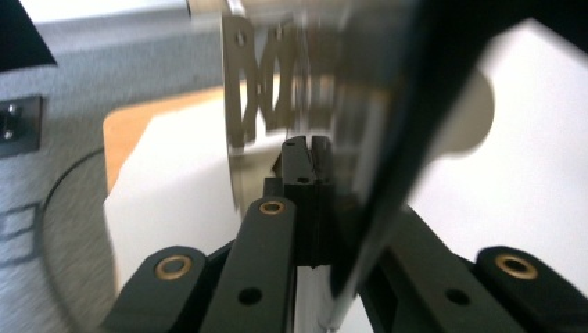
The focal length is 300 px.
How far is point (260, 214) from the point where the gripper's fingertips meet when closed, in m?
0.042

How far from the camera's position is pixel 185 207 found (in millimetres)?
319

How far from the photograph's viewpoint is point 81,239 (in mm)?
954

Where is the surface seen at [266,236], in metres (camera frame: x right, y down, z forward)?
(-0.006, 0.016, 0.067)

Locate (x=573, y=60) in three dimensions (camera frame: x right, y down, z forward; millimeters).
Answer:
(488, -186, 523)

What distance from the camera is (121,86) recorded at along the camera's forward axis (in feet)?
4.396

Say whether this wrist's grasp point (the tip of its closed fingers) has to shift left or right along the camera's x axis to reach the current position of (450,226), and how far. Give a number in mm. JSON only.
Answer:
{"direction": "right", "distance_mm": 160}

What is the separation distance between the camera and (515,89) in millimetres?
468

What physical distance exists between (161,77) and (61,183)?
0.618 metres

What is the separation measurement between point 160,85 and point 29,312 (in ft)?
3.108

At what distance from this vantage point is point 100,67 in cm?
140.0

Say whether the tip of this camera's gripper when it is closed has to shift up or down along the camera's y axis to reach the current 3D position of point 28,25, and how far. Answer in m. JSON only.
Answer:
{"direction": "up", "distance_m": 0.449}

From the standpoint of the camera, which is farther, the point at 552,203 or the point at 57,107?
the point at 57,107

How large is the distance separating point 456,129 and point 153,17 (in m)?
1.726

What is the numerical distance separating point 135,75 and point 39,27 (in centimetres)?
51.7

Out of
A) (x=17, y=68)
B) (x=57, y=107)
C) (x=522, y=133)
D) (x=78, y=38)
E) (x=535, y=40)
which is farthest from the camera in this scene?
(x=78, y=38)

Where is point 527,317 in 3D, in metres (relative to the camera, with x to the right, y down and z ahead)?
(0.039, 0.025, 0.050)

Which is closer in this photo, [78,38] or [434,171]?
[434,171]

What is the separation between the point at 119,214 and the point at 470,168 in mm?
409

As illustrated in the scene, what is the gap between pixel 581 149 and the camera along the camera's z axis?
0.407m

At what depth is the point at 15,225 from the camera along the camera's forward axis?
968 millimetres

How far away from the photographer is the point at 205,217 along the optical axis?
31.5 centimetres

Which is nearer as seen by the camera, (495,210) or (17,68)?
(495,210)

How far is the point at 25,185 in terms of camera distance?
1048mm

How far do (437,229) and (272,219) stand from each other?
30.2cm

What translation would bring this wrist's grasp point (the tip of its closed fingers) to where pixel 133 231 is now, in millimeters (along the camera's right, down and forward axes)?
(-171, 62, 189)

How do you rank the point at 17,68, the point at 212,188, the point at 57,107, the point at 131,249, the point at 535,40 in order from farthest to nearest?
the point at 57,107, the point at 17,68, the point at 535,40, the point at 212,188, the point at 131,249
